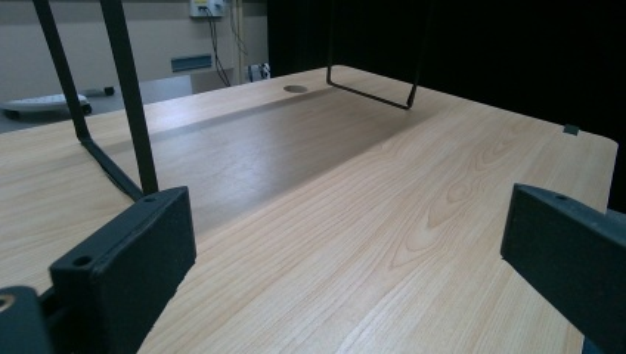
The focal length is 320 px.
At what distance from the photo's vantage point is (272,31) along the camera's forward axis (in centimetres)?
173.7

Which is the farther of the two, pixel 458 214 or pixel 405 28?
pixel 405 28

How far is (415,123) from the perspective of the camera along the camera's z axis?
0.56m

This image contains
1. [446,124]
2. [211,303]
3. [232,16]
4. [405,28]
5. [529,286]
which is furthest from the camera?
[232,16]

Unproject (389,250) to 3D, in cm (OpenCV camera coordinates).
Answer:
(6.9, 6.6, 29.4)

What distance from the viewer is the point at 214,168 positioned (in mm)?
396

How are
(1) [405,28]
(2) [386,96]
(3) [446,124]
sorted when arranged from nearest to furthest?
(3) [446,124]
(2) [386,96]
(1) [405,28]

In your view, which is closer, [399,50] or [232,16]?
[399,50]

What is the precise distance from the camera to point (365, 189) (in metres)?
0.38

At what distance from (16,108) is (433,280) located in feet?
7.81

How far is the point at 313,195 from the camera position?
0.36m

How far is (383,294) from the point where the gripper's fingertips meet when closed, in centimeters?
16.9

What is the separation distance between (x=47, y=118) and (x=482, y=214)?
2322mm

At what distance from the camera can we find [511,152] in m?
0.49

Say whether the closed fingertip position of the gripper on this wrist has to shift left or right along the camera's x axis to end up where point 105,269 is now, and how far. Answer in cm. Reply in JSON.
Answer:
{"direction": "left", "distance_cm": 4.6}

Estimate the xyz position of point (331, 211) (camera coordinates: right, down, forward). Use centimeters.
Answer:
(1.9, 3.5, 33.8)

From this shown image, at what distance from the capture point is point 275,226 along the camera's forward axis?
312mm

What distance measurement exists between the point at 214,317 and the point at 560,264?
210 millimetres

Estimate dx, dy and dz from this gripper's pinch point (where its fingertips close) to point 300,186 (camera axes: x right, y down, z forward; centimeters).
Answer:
(-2.5, 0.3, 26.0)

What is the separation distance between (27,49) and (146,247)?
1.60 meters

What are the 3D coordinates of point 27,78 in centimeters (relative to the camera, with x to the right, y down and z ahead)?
(-110.3, -38.2, 122.9)

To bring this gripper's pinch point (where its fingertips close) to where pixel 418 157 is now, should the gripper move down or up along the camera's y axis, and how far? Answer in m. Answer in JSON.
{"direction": "up", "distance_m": 0.037}

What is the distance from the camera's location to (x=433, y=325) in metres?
0.23

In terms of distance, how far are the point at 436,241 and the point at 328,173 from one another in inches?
6.02

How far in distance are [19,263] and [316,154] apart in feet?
1.05

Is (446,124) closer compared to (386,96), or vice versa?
(446,124)

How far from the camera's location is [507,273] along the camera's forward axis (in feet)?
0.92
